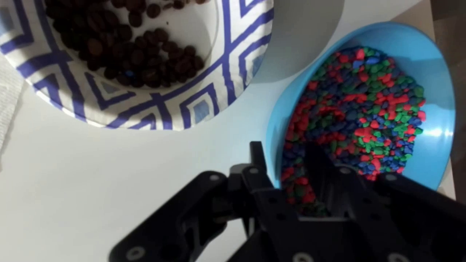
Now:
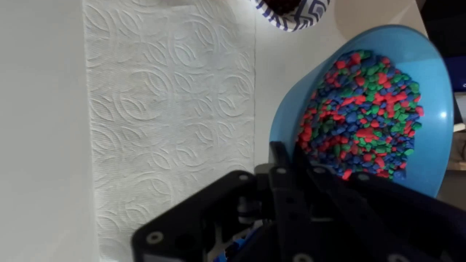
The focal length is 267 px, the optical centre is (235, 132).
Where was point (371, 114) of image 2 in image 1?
moved
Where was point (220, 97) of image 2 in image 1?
out of view
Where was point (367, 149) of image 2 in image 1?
moved
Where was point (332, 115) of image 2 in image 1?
moved
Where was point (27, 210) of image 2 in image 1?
out of view
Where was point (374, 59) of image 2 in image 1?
moved
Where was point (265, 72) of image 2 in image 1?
[35, 173]
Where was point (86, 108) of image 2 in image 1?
out of view
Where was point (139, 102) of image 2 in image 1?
out of view
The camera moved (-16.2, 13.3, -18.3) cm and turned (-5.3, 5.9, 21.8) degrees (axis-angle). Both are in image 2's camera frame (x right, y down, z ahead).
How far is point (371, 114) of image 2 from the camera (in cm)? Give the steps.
Match in image 1: it moved, so can't triangulate
Depth ≈ 21.9 cm
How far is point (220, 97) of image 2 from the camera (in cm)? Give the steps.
Match in image 1: out of view, so can't triangulate
Depth ≈ 30.3 cm
